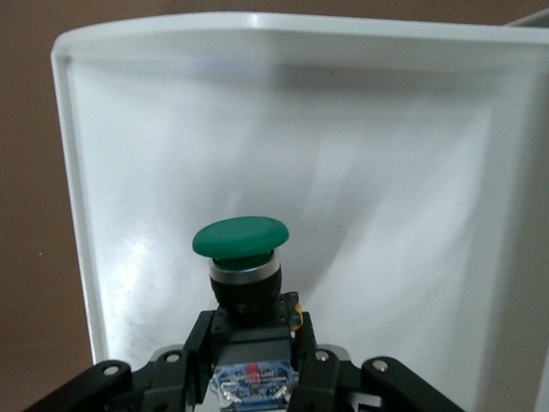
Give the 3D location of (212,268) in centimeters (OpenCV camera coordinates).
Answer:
(-2.7, 2.5, 13.8)

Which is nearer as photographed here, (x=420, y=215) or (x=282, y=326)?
(x=282, y=326)

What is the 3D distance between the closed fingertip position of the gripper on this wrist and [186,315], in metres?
0.06

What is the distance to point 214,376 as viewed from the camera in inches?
5.39

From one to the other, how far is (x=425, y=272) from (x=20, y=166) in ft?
0.94

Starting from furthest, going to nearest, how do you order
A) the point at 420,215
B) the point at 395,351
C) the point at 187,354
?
the point at 395,351 > the point at 420,215 > the point at 187,354

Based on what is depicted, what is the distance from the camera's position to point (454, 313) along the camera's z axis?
0.703 ft

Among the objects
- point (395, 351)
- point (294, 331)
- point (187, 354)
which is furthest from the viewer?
point (395, 351)

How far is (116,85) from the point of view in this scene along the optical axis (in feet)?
0.52

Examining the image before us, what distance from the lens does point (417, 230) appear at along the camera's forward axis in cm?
20.4

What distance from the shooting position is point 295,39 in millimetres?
114

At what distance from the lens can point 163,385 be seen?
0.322 feet

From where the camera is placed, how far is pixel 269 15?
3.84 inches

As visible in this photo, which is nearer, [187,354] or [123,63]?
[187,354]

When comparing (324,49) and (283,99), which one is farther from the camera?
(283,99)

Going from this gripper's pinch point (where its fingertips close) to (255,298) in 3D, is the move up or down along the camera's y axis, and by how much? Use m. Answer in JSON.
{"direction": "up", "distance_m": 0.022}

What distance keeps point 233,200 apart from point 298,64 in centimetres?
8.1

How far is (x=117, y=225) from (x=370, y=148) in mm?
145

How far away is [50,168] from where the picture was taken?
0.24m

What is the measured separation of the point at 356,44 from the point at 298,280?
14.3 cm

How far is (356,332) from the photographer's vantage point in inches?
8.87

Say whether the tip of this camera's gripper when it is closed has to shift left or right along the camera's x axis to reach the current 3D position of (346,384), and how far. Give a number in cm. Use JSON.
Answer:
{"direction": "right", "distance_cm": 3.4}

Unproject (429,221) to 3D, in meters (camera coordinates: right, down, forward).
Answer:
(0.093, 0.008, 0.201)

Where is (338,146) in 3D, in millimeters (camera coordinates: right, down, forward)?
(35, -35, 188)

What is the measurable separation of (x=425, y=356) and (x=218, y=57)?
22.6 centimetres

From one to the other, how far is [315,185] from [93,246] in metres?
0.12

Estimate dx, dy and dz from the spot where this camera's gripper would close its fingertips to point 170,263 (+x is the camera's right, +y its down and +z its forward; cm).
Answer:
(-5.1, -2.7, 3.0)
